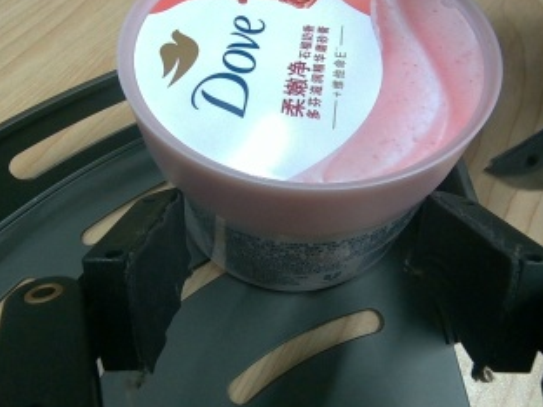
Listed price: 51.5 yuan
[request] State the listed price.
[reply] 51.5 yuan
[request] Camera-to-dark slotted tray located at (317, 380) range in cm?
[reply] 12.2 centimetres
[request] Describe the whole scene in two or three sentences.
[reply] A round pink Dove tub with a white and pink label on its lid sits between two black gripper jaws. Beneath it is a dark, slotted, curved surface, and light wood grain shows through the slots and around it.
[request] How far back from the lens is the pink Dove cup located at (308, 126) in cm?
[reply] 8.2 centimetres
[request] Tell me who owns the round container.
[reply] I can't tell who owns it from the photo.
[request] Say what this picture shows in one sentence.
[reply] The picture shows a pink Dove tub between black gripper jaws, on a dark slotted surface over light wood.
